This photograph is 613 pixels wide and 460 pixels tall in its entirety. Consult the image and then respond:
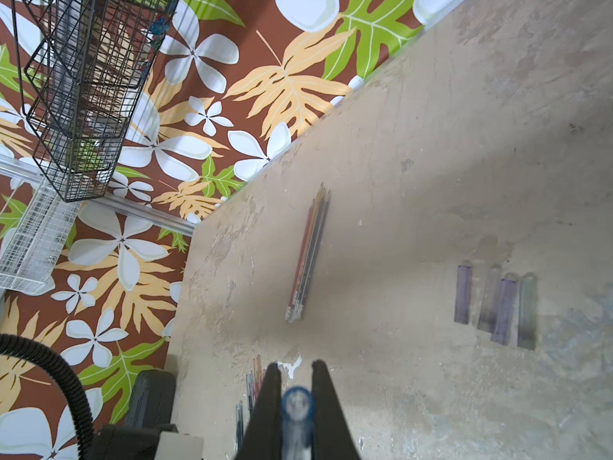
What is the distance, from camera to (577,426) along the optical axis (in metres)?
0.178

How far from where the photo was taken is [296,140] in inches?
21.92

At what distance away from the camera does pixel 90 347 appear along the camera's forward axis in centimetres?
68.2

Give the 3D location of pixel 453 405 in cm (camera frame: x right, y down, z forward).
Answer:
(12.0, 13.4, 22.7)

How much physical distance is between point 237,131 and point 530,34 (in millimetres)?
486

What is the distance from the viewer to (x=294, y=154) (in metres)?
0.538

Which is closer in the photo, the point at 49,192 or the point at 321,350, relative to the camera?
the point at 321,350

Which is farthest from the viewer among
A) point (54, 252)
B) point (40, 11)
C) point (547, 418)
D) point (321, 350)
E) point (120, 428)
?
point (54, 252)

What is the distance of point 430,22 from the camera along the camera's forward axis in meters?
0.388

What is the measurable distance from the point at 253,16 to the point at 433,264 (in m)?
0.404

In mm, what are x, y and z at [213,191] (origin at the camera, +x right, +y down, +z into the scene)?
(-280, -108, 782)

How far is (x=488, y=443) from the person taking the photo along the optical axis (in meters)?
0.204

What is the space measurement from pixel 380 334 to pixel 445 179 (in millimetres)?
167

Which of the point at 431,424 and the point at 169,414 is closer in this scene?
the point at 431,424

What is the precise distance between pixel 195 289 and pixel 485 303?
2.267 ft

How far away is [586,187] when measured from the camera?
0.681 feet

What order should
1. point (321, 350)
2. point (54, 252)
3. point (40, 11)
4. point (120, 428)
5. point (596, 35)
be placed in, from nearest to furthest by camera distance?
point (120, 428) → point (596, 35) → point (321, 350) → point (40, 11) → point (54, 252)

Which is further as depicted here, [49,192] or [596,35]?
[49,192]

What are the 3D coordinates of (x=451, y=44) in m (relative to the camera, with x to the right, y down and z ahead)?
(0.177, -0.212, 0.333)

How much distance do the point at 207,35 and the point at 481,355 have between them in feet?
1.696

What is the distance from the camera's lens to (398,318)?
28.1 centimetres

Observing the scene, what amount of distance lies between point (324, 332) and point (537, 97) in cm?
31.2

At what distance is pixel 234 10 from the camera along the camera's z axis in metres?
0.381
